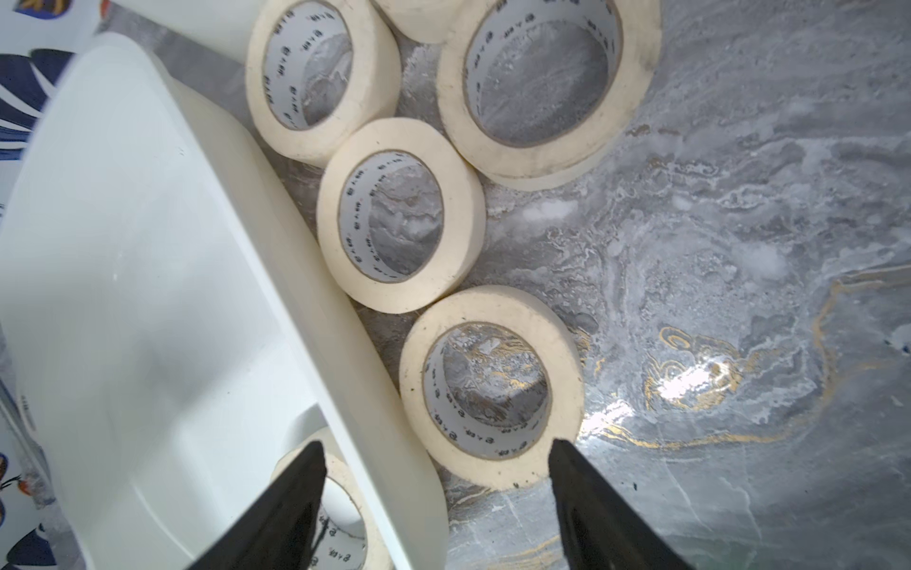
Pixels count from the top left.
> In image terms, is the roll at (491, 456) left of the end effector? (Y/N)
N
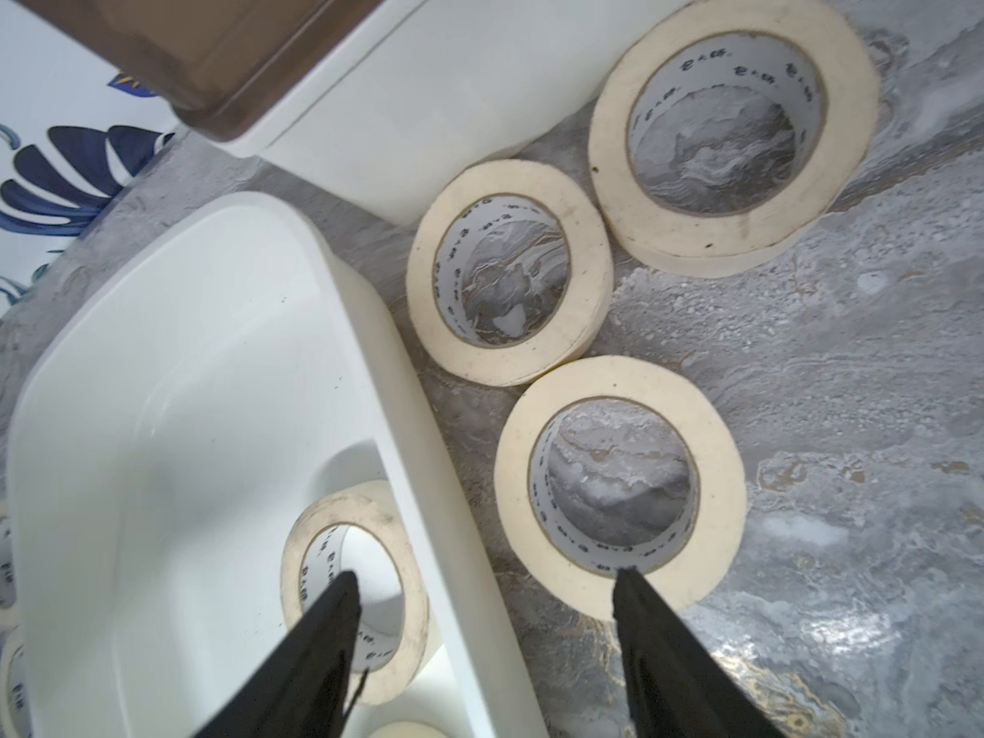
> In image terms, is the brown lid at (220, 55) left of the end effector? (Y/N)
Y
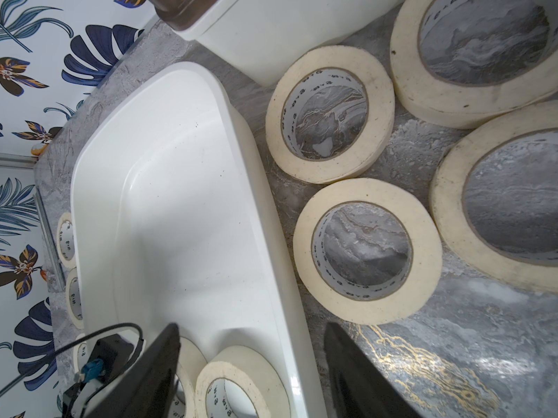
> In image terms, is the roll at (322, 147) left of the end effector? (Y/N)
N
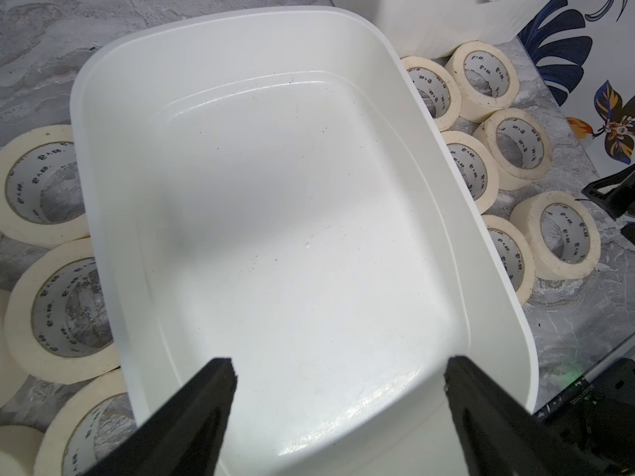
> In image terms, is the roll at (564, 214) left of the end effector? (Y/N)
N
